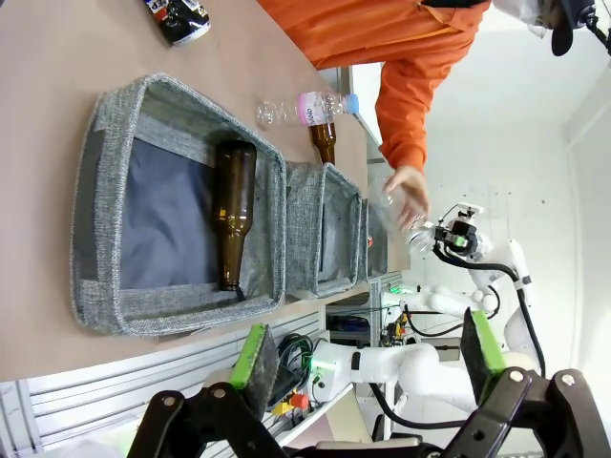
[INFO] the surface at (x=103, y=40) distance from viewpoint: 0.3 m
[INFO] depth at the surface at (x=599, y=269): 2.4 m
[INFO] spatial distance the surface at (x=543, y=297) to the surface at (x=103, y=40): 3.9 m
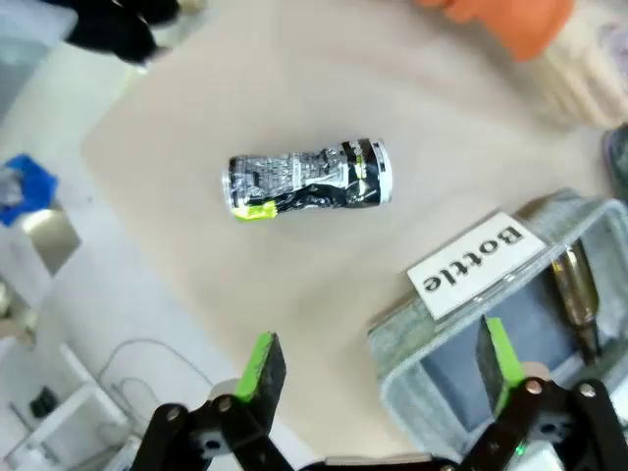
[INFO] the dark can @ (x=308, y=178) distance from viewpoint: 0.3 m
[INFO] depth at the Bottle basket @ (x=406, y=339): 0.3 m
[INFO] spatial distance the dark can @ (x=308, y=178) to the surface at (x=530, y=321): 0.3 m
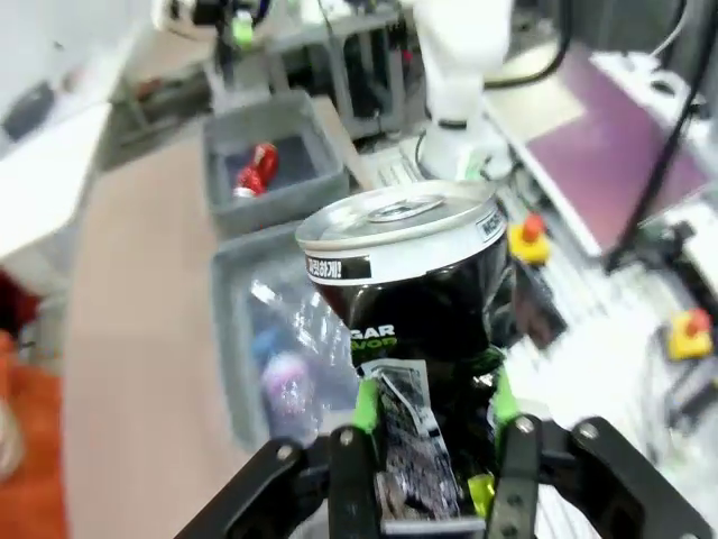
[INFO] the surface at (x=565, y=268) distance from viewpoint: 0.7 m
[INFO] depth at the dark can @ (x=410, y=304): 0.1 m
[INFO] spatial distance the dark can @ (x=410, y=304) to the surface at (x=532, y=250): 0.7 m
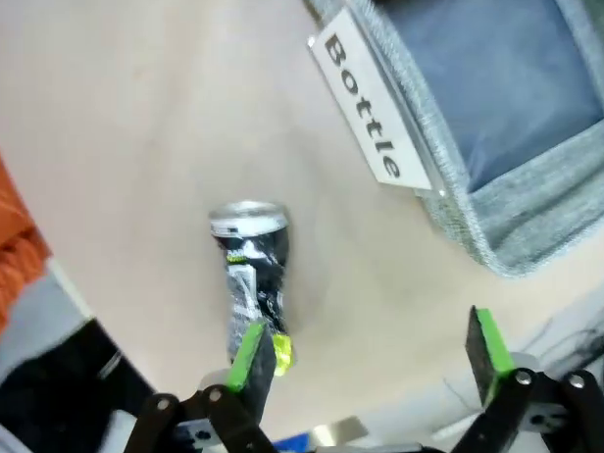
[INFO] the surface at (x=531, y=82) distance from viewpoint: 0.2 m
[INFO] depth at the surface at (x=62, y=322): 1.2 m
[INFO] spatial distance the surface at (x=498, y=307) to the surface at (x=139, y=179): 0.3 m
